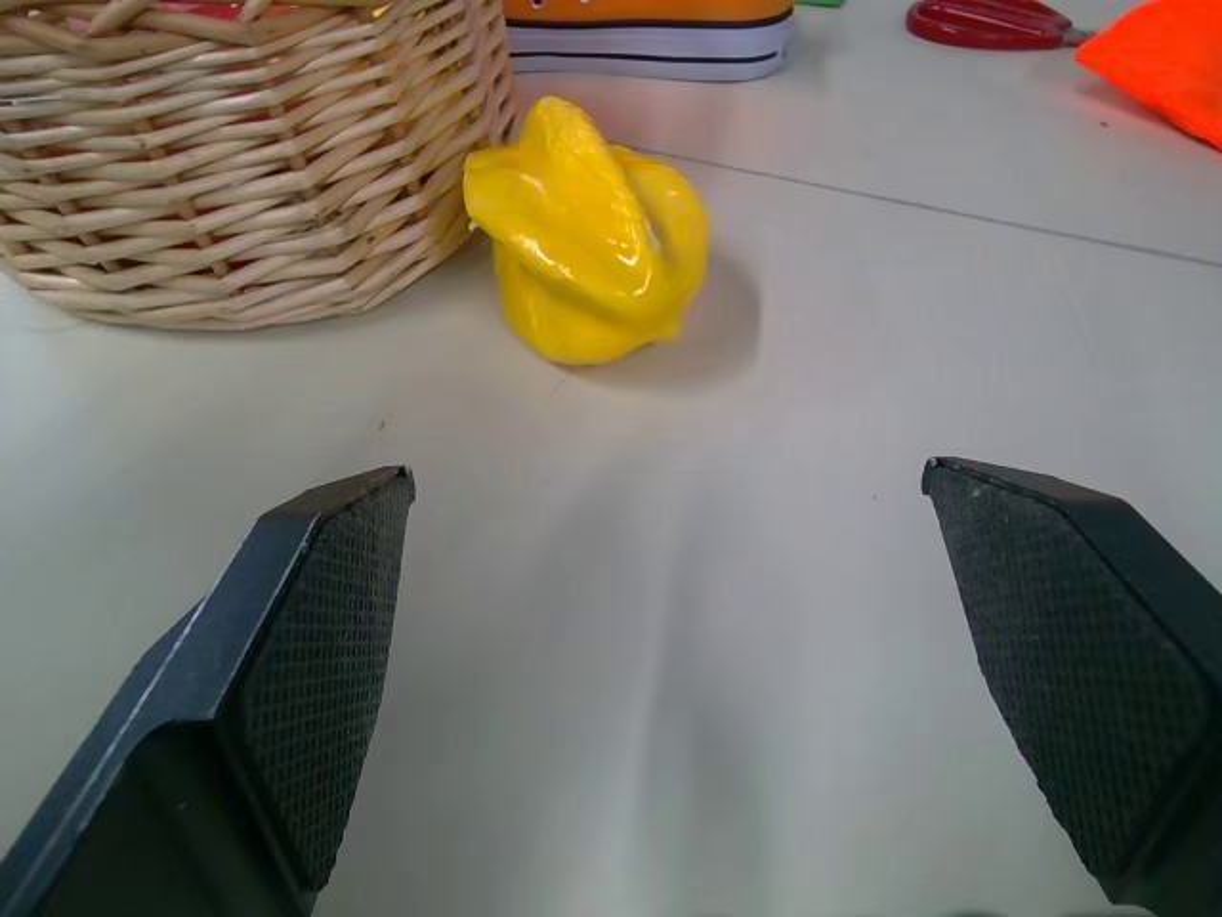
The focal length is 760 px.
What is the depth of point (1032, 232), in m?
0.29
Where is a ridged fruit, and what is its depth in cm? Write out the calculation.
Pixel: (583, 230)
Opposite edges: (542, 98), (638, 348)
Size in the image = √((638 - 542)² + (348 - 98)²) = 268 px
True size ≈ 7.9 cm
Distance = focal length · true size / size in the image = 760 · 7.9 / 268 = 22.4 cm
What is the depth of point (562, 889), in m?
0.14
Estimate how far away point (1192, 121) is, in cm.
34.8
